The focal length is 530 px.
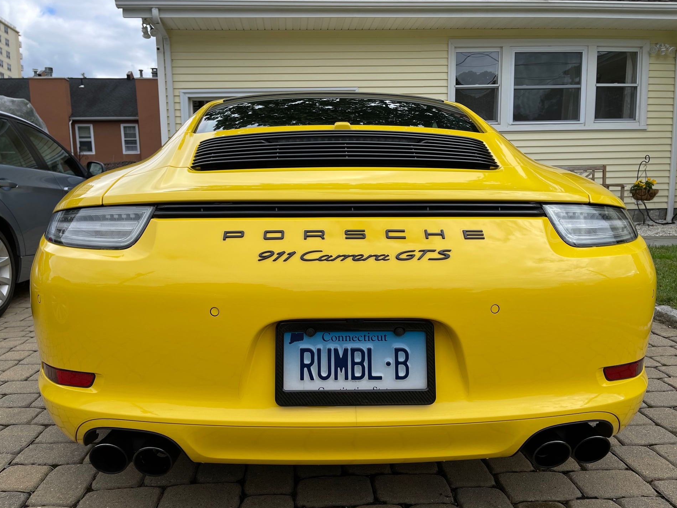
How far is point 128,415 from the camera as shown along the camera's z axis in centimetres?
145

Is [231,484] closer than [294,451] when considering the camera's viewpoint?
No

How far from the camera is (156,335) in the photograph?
1434 mm

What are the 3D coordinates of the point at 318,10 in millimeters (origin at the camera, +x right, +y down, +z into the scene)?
(-315, -3841, 8351)

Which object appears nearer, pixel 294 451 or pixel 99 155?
pixel 294 451

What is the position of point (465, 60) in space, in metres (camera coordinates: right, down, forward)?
(2.24, -3.42, 9.34)

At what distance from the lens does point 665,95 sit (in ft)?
31.9

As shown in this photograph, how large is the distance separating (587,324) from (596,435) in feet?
1.12

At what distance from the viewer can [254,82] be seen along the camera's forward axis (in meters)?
9.03

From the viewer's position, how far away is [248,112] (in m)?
2.33

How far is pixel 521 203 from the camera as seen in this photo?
1.57 metres

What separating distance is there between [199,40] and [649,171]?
845cm

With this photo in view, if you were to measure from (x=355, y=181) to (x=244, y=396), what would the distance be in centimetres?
69

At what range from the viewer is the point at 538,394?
1.48 metres

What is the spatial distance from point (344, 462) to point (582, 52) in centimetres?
1007

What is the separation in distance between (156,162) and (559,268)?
1372 mm

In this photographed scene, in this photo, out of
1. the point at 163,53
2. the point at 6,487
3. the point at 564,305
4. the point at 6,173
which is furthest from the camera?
the point at 163,53

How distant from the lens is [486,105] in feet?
31.2

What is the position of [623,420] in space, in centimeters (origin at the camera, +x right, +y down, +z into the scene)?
(85, 50, 157)

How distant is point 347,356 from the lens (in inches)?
58.2

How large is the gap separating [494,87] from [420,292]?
896 cm

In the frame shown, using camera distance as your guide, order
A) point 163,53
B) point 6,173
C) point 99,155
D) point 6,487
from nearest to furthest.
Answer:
point 6,487 → point 6,173 → point 163,53 → point 99,155
